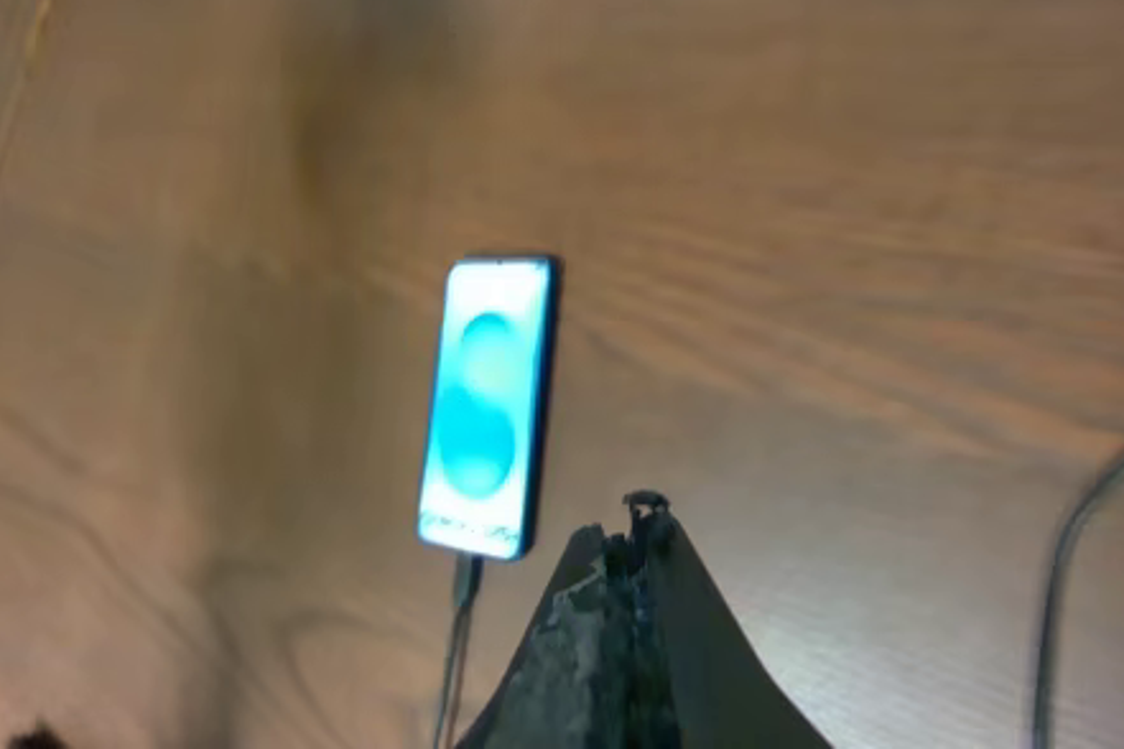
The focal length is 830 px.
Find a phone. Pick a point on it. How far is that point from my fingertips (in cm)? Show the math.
Where the fingertips would meet: pixel (597, 591), depth ~ 9.5 cm
Phone: pixel (490, 396), depth ~ 44.5 cm
Forward = object depth - fingertip depth = 44.5 - 9.5 = 35.0 cm
Right of the fingertips ~ -5.8 cm
Down from the fingertips ~ 2.4 cm
Total distance = sqrt(forward**2 + right**2 + down**2) = sqrt(35.0**2 + (-5.8)**2 + 2.4**2) = 35.6 cm
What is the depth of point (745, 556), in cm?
36.7
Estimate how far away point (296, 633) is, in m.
0.504
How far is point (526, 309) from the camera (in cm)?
44.3
